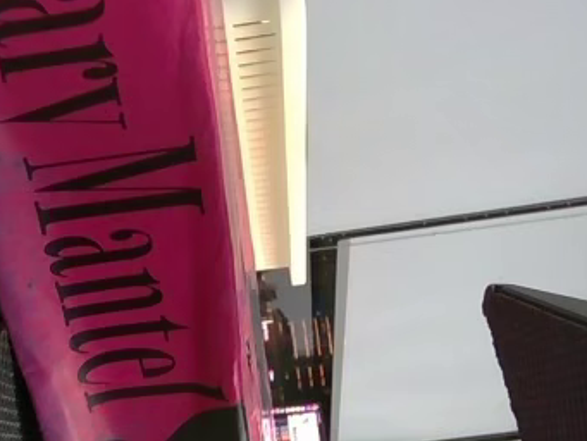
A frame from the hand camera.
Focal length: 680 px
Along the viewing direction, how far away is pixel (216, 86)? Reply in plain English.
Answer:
Around 7.8 cm.
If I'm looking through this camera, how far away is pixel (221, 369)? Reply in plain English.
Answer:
About 8.2 cm from the camera.
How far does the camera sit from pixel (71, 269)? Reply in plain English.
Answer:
7.5 cm.
